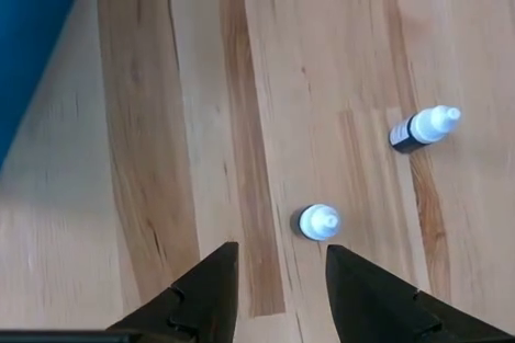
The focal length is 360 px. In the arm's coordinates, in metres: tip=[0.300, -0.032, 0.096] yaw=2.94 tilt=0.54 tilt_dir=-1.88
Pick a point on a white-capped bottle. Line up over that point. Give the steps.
White-capped bottle: pixel (424, 129)
Going straight down, the gripper lands at: (264, 265)
Gap right in the image: about 0.080 m
Gap up in the image: about 0.069 m
Image right, in the arm's axes = (cos(yaw), sin(yaw)) = (cos(2.94), sin(2.94)) = (-0.980, 0.200)
Image up, in the arm's axes = (-sin(yaw), cos(yaw)) = (-0.200, -0.980)
Move = gap right * image right + gap up * image up = 0.080 * (-0.980, 0.200) + 0.069 * (-0.200, -0.980) = (-0.092, -0.052) m
Goal = tip + move = (0.300, -0.032) + (-0.092, -0.052) = (0.208, -0.084) m
Distance to move = sqrt((-0.092)^2 + (-0.052)^2) = 0.106 m
Lined up before the move (within 0.02 m)? 0.106 >= 0.02, so no
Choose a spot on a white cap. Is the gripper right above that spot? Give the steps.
White cap: pixel (318, 219)
Going straight down, the gripper lands at: (264, 265)
Gap right in the image: about 0.022 m
Gap up in the image: about 0.021 m
Image right, in the arm's axes = (cos(yaw), sin(yaw)) = (cos(2.94), sin(2.94)) = (-0.980, 0.200)
Image up, in the arm's axes = (-sin(yaw), cos(yaw)) = (-0.200, -0.980)
Move = gap right * image right + gap up * image up = 0.022 * (-0.980, 0.200) + 0.021 * (-0.200, -0.980) = (-0.026, -0.016) m
Goal = tip + move = (0.300, -0.032) + (-0.026, -0.016) = (0.274, -0.048) m
Distance to move = sqrt((-0.026)^2 + (-0.016)^2) = 0.031 m
Lined up (within 0.02 m)? 0.031 >= 0.02, so no
